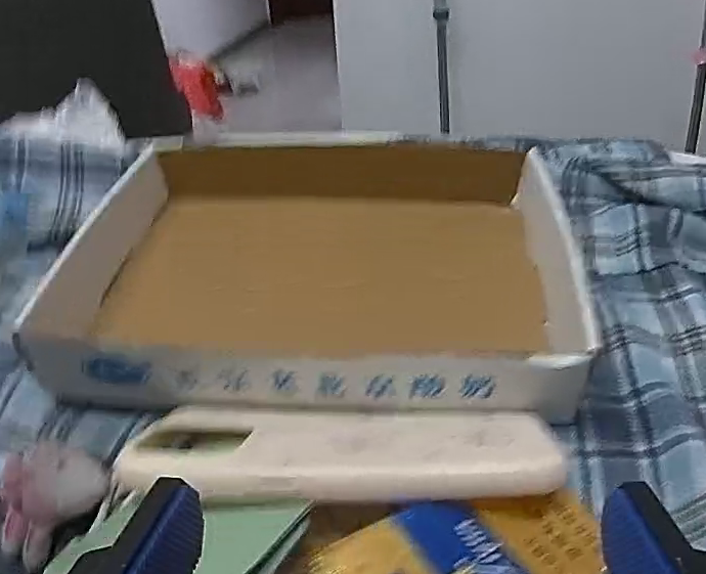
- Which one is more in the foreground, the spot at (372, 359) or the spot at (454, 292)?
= spot at (372, 359)
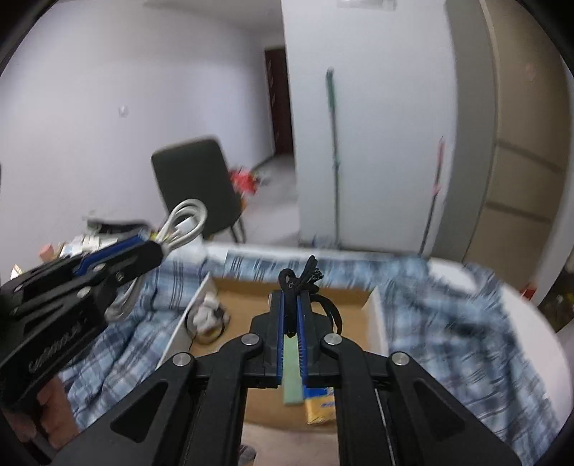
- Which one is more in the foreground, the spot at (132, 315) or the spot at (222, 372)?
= spot at (222, 372)
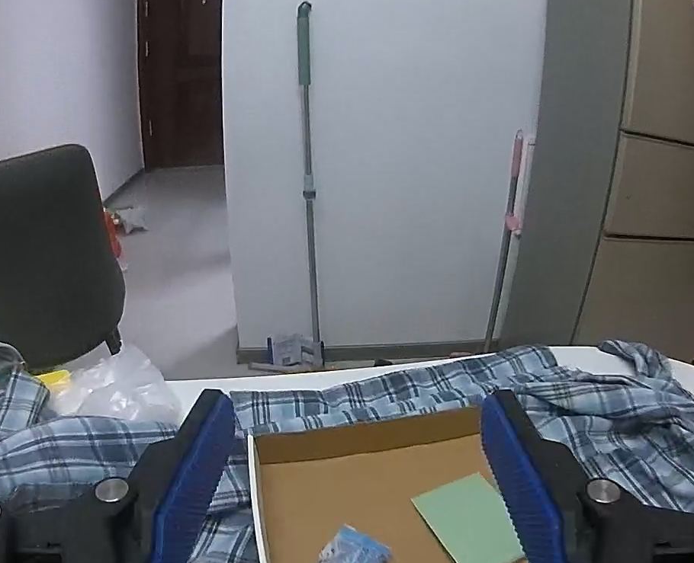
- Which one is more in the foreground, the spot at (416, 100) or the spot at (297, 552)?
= spot at (297, 552)
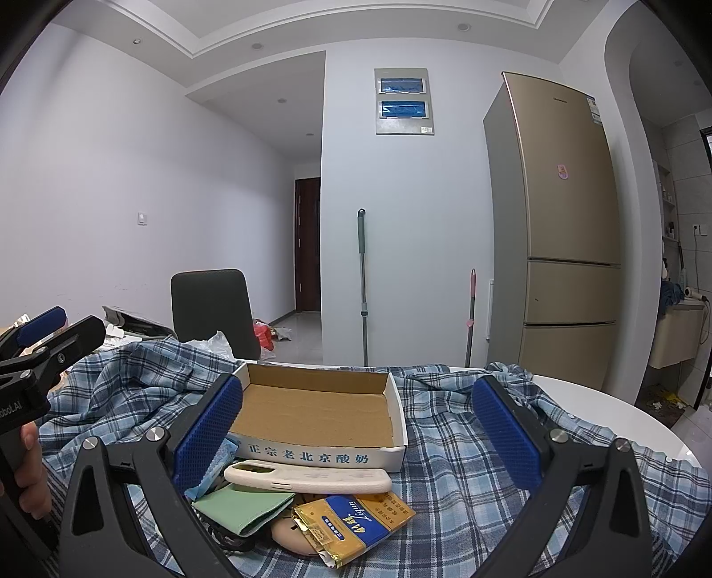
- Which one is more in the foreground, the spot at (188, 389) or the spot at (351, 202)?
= spot at (188, 389)
